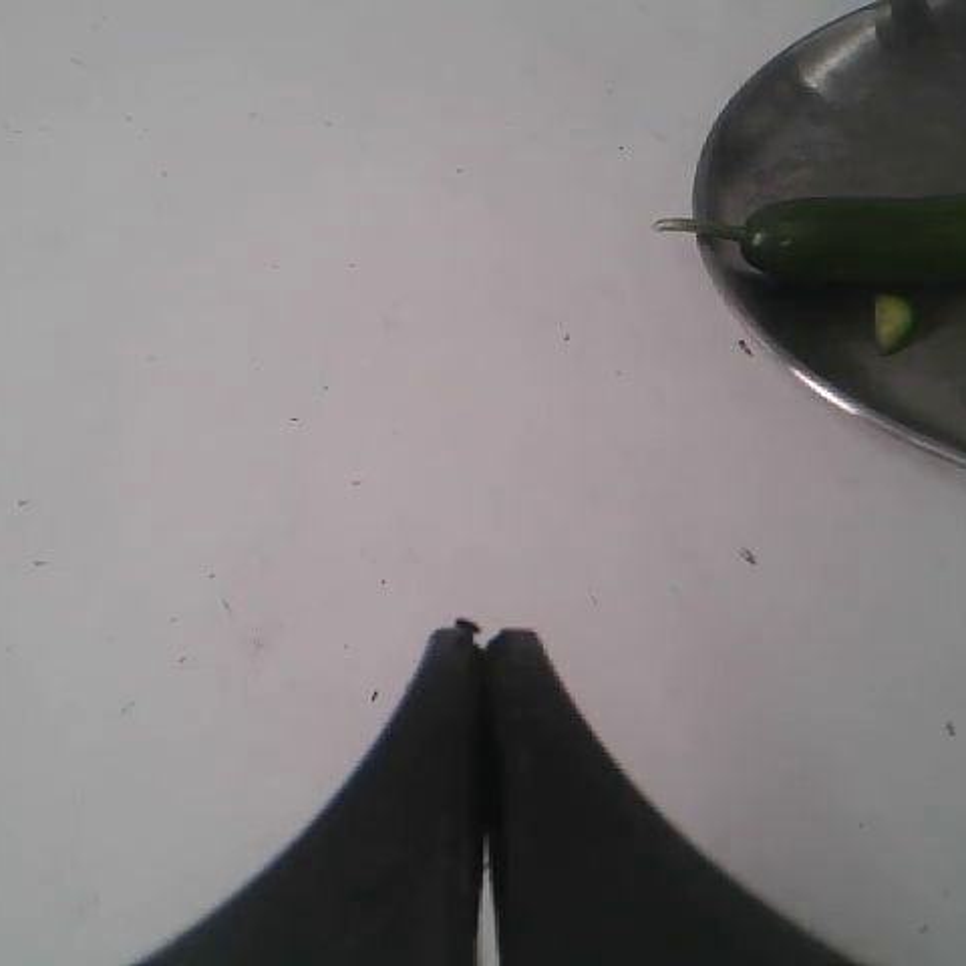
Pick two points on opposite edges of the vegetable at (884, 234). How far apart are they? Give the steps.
Physical size ≈ 2.7 cm
Edge pixels: (882, 197), (887, 284)
Size in the image = √((887 - 882)² + (284 - 197)²) = 87 px
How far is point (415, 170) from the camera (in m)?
0.395
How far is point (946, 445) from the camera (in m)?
0.243
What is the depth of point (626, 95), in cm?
40.5
